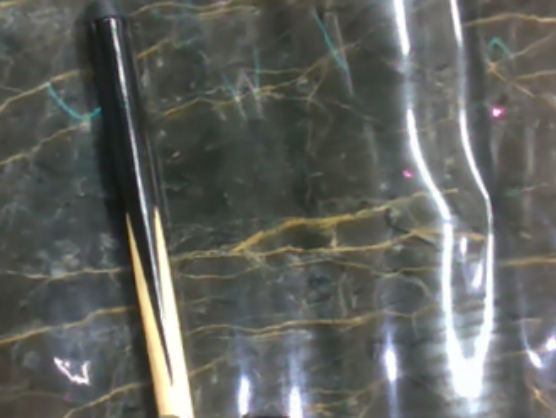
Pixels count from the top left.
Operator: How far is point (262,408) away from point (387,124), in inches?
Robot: 5.5 in
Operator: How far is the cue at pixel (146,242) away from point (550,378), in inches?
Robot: 7.4 in
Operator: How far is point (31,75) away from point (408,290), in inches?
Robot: 7.6 in
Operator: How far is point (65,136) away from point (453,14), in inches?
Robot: 6.9 in
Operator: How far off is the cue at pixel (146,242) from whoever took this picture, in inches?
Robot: 13.0 in
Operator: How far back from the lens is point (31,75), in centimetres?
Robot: 33.4 cm
